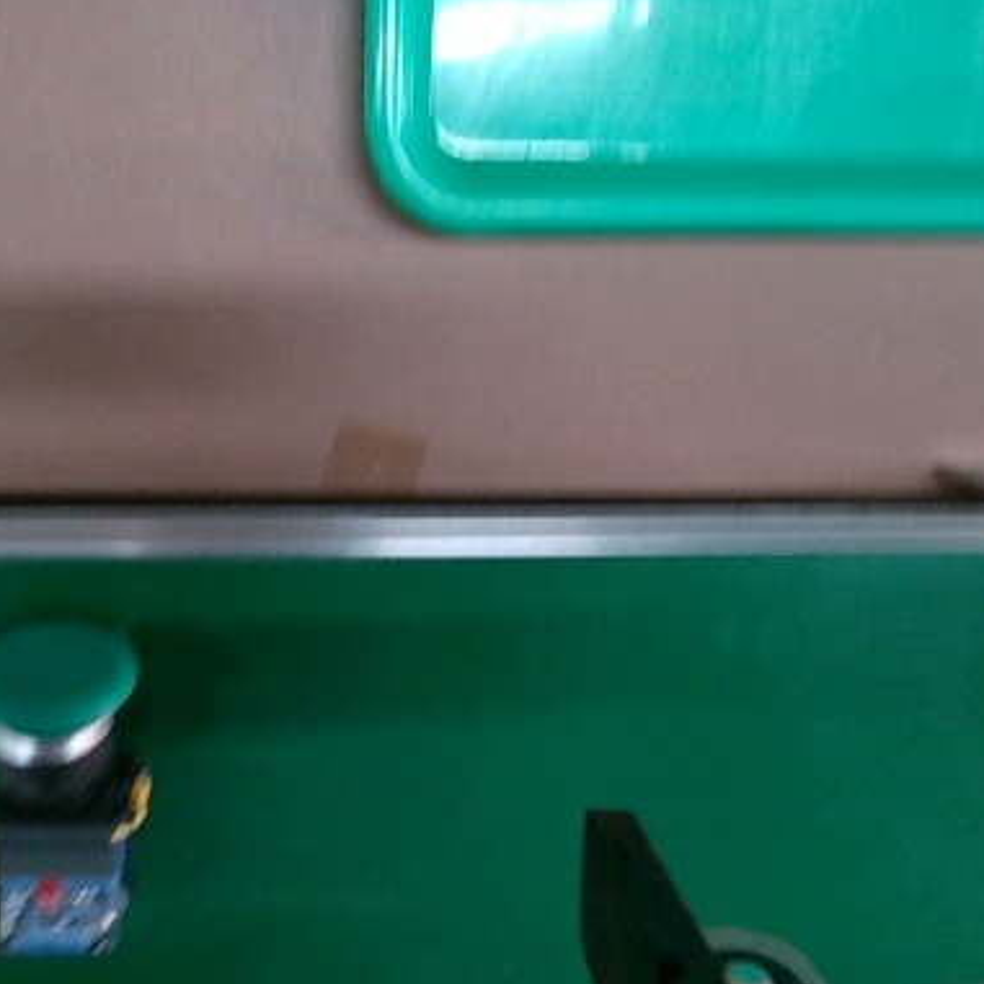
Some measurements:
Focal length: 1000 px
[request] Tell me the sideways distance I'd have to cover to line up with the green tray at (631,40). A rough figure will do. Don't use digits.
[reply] right nine centimetres
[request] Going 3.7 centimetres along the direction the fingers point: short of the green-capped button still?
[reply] yes
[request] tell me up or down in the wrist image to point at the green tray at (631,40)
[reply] up
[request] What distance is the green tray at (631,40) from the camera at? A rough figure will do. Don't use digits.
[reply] twenty-nine centimetres
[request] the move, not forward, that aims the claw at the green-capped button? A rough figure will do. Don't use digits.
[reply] left seven centimetres, then up zero centimetres
